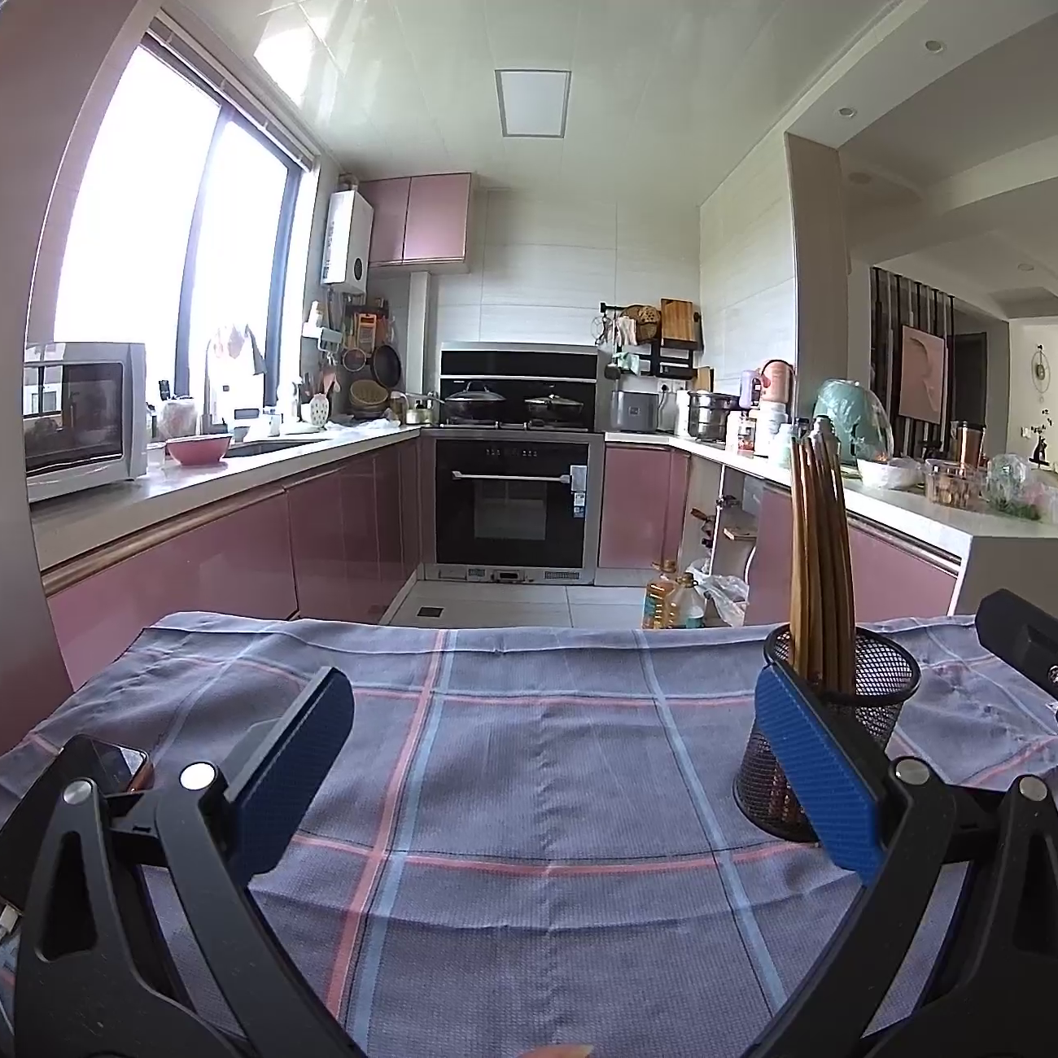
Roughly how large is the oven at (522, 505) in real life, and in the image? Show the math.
Actual size ≈ 88.7 cm
Endpoints: (423, 502), (599, 508)
Size in the image = √((599 − 423)² + (508 − 502)²) = 176 px
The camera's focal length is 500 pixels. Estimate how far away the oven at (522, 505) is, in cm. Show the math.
Depth = focal length × actual size ÷ size in the image = 500 × 88.7 ÷ 176 = 252.0 cm
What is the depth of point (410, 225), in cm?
238.4
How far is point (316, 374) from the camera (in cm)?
221.9
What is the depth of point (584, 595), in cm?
248.1
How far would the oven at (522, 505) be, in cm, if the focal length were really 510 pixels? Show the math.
Depth = focal length × actual size ÷ size in the image = 510 × 88.7 ÷ 176 = 257.0 cm
